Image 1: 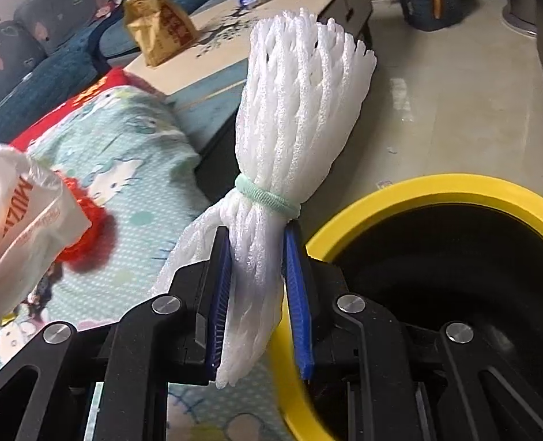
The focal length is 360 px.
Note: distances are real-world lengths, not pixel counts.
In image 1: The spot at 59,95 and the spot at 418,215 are 214 centimetres apart.
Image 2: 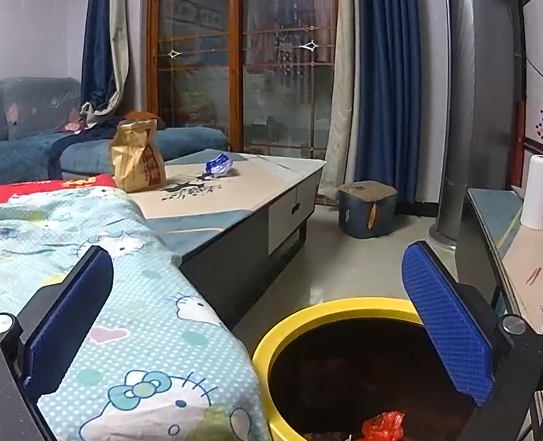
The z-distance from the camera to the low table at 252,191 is 123 centimetres.
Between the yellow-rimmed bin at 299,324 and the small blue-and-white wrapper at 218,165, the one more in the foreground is the yellow-rimmed bin.
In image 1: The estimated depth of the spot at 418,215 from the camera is 31 centimetres.
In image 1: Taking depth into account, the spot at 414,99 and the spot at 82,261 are 116 centimetres apart.
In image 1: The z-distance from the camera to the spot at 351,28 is 114 centimetres.
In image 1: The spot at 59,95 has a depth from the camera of 176 centimetres.
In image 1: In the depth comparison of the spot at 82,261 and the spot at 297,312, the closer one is the spot at 297,312.
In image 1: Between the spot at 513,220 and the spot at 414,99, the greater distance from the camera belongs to the spot at 414,99.
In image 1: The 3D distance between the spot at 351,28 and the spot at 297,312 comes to 131 centimetres.
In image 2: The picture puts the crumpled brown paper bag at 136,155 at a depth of 113 centimetres.
